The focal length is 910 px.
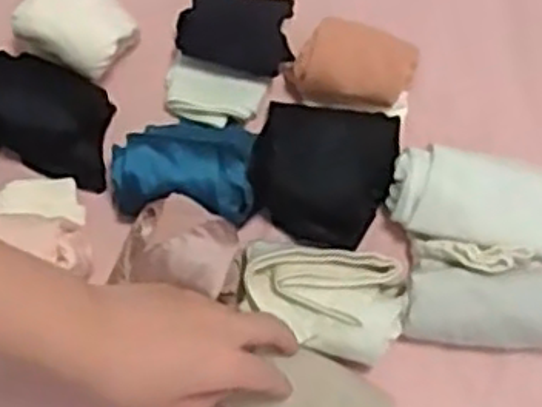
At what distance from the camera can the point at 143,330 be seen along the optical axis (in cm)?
43.0

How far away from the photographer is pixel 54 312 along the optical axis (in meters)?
0.39

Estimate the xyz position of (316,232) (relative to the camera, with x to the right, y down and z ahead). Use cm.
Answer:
(2.8, 1.8, 57.5)

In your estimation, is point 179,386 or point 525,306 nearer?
point 179,386

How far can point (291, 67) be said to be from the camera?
601mm

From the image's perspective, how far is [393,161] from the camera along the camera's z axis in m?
0.57

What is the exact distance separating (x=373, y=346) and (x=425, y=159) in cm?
11.9

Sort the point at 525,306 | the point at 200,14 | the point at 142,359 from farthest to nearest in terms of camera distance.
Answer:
1. the point at 200,14
2. the point at 525,306
3. the point at 142,359

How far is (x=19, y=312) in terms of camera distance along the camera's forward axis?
15.05 inches

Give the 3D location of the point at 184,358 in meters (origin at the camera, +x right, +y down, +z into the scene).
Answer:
(-0.042, 0.075, 0.438)

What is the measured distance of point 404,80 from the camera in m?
0.59

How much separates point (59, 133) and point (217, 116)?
0.339 ft

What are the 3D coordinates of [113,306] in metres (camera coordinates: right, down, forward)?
(-0.075, 0.049, 0.428)

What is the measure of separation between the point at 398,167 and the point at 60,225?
0.695ft

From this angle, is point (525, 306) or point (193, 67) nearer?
point (525, 306)

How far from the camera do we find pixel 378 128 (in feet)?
1.87

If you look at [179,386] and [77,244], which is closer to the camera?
[179,386]

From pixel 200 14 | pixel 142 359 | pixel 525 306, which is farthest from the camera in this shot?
pixel 200 14

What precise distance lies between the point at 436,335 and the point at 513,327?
0.04 m

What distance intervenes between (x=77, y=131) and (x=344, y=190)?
17.0 centimetres

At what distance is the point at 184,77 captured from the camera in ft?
2.01

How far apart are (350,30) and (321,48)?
2.2 cm

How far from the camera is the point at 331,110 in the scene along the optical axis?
0.58 m
